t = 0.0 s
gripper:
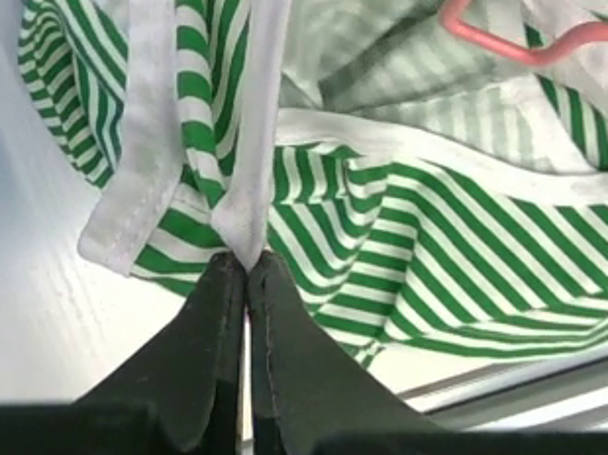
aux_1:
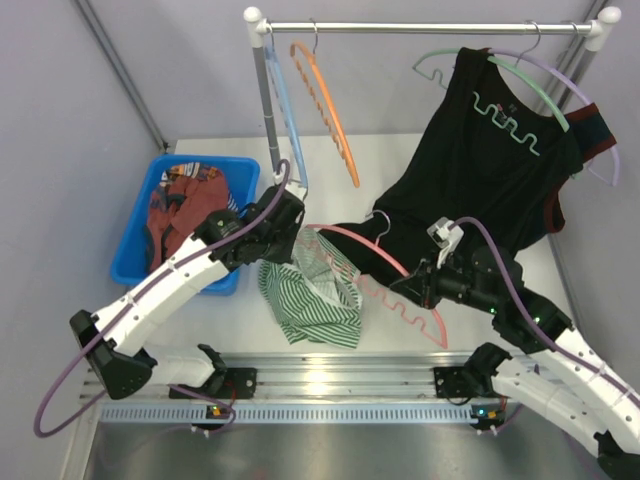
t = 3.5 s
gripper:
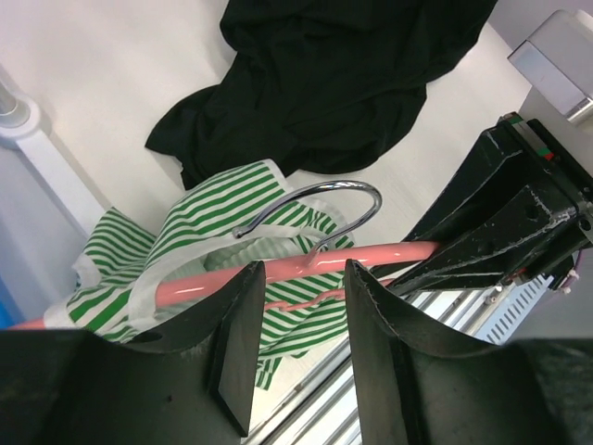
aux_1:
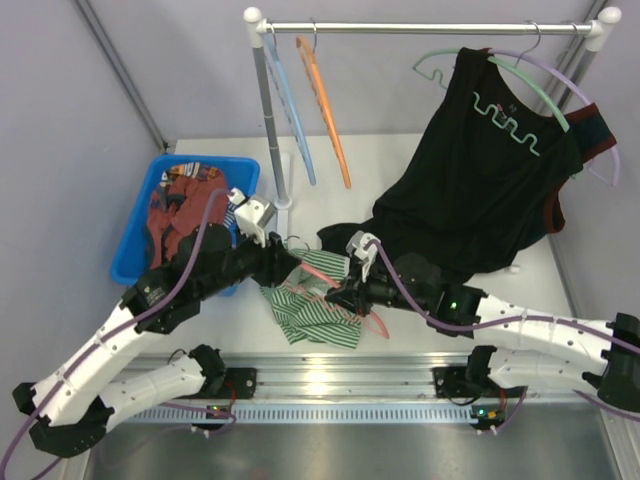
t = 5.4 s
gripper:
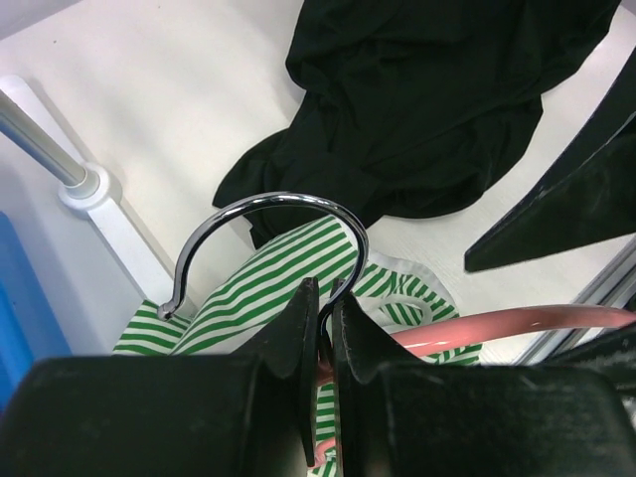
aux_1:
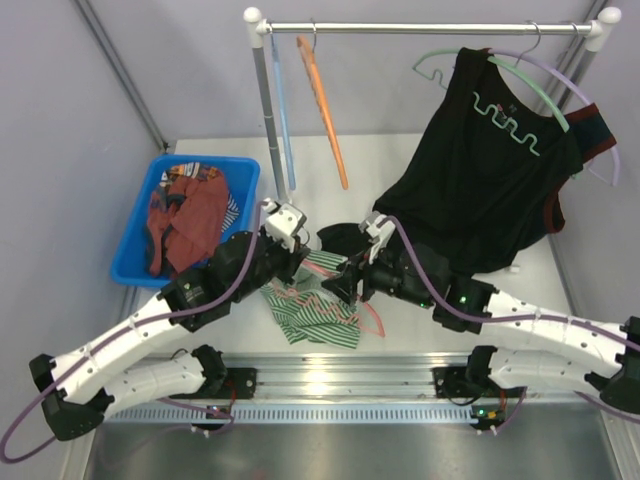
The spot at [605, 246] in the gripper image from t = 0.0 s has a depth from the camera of 304 millimetres.
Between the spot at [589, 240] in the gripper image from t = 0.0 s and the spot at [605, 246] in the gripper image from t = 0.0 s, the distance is 6 millimetres.
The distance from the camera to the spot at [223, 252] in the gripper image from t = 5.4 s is 417 millimetres.
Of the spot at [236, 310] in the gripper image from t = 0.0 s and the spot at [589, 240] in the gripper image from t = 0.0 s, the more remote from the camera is the spot at [589, 240] in the gripper image from t = 0.0 s.
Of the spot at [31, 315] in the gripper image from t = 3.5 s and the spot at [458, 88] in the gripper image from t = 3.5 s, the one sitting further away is the spot at [458, 88] in the gripper image from t = 3.5 s.
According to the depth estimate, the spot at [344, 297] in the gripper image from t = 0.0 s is 297 millimetres from the camera.
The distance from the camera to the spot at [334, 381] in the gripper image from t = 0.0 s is 86 millimetres.
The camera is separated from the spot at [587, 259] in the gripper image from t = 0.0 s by 304 millimetres.
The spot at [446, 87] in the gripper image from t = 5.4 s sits 460 millimetres from the camera.
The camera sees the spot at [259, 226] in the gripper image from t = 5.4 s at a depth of 387 millimetres.
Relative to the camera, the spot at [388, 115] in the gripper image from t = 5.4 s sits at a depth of 435 millimetres.
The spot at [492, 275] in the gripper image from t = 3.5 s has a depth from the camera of 231 millimetres.
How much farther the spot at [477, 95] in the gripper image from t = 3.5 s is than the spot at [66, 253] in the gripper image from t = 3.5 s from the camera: 219 millimetres.
